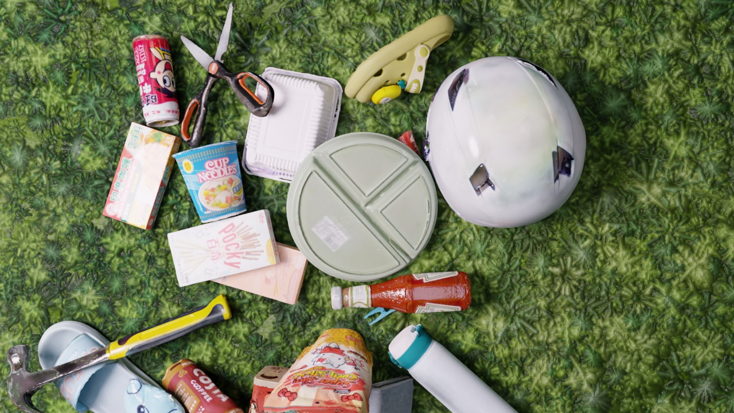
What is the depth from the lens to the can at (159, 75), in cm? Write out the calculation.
Edge pixels: (149, 34), (164, 126)
True span parallel to the image plane ≈ 14.6 cm
Span in the image = √((164 - 149)² + (126 - 34)²) = 93 px
Focal length ≈ 530 px
Depth = focal length · true span / span in the image = 530 · 14.6 / 93 = 83.2 cm
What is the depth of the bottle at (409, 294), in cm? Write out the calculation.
Edge pixels: (330, 298), (470, 290)
True span parallel to the image plane ≈ 20.9 cm
Span in the image = √((470 - 330)² + (298 - 290)²) = 140 px
Depth = focal length · true span / span in the image = 530 · 20.9 / 140 = 79.1 cm
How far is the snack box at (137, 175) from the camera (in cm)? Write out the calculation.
Edge pixels: (157, 130), (127, 223)
True span parallel to the image plane ≈ 15.7 cm
Span in the image = √((157 - 127)² + (223 - 130)²) = 98 px
Depth = focal length · true span / span in the image = 530 · 15.7 / 98 = 84.9 cm
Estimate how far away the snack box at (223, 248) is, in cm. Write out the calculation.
Edge pixels: (172, 260), (274, 235)
True span parallel to the image plane ≈ 15.9 cm
Span in the image = √((274 - 172)² + (260 - 235)²) = 105 px
Depth = focal length · true span / span in the image = 530 · 15.9 / 105 = 80.3 cm
